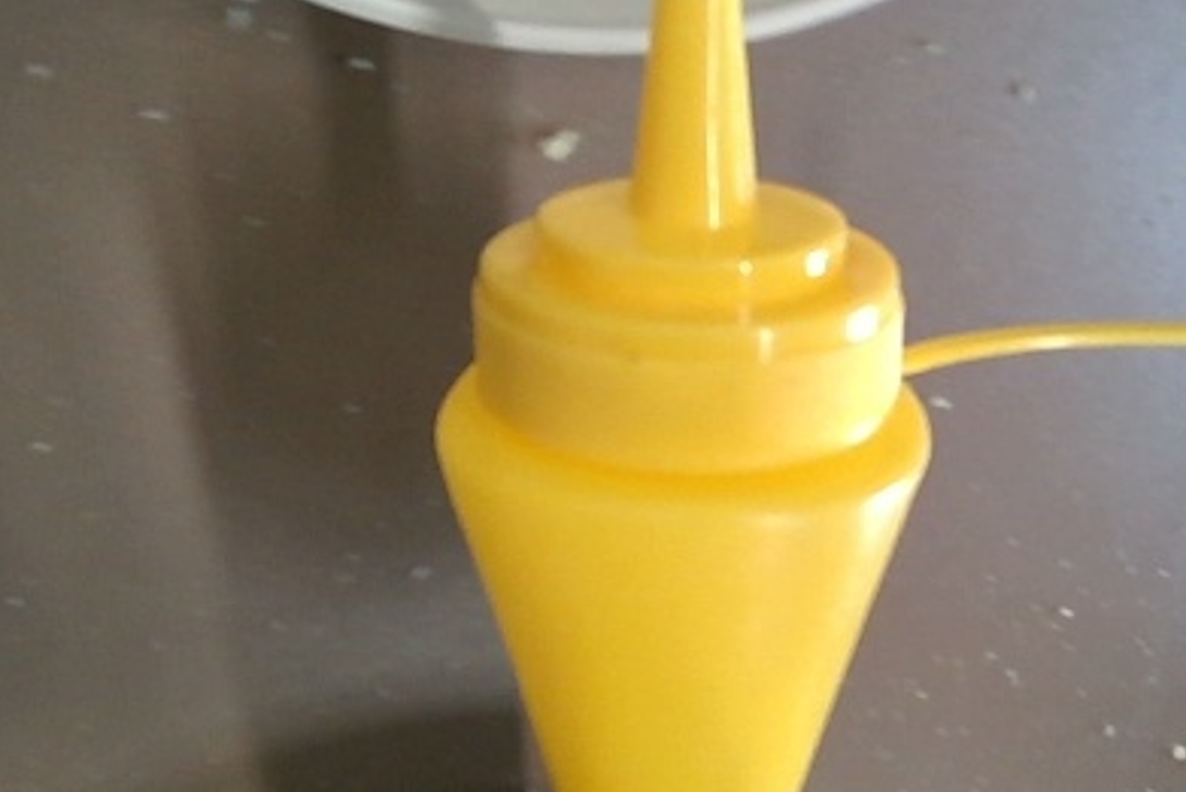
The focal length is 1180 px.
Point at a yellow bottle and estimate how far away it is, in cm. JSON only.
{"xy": [683, 432], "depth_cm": 8.7}
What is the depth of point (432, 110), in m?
0.167
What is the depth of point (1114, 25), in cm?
21.8
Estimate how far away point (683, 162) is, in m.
0.090
